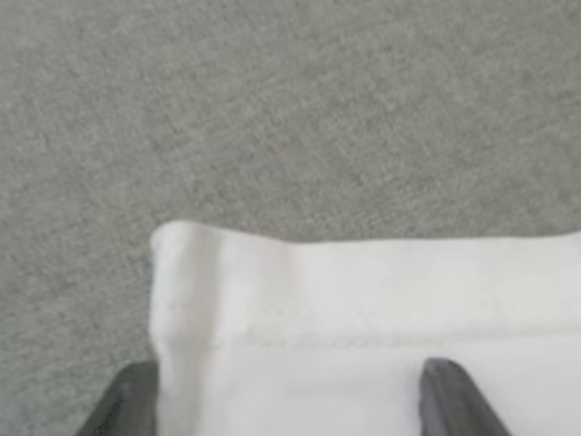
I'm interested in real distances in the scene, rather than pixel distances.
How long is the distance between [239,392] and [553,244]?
0.184 feet

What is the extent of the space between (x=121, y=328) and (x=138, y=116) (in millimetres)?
42

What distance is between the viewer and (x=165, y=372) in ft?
0.34

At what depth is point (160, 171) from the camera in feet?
0.40

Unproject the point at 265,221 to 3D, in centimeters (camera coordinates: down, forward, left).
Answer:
(0.1, 11.7, 0.4)

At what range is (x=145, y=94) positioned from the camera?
0.13m

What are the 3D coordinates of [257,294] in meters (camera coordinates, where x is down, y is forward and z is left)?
(0.012, 0.111, 0.005)

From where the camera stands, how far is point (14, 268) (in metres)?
0.11

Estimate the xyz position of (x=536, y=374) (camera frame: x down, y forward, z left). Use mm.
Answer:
(24, 104, -38)

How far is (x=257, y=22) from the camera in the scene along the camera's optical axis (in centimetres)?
14.2

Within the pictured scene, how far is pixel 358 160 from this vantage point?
0.12 m

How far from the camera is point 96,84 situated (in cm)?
13.5

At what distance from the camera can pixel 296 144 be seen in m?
0.12

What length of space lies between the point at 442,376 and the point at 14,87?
9.5cm

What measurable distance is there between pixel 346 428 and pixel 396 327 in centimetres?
1.8

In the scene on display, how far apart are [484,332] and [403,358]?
0.01 metres

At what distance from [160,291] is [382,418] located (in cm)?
4.0

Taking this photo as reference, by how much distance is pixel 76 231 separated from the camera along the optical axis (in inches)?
4.60
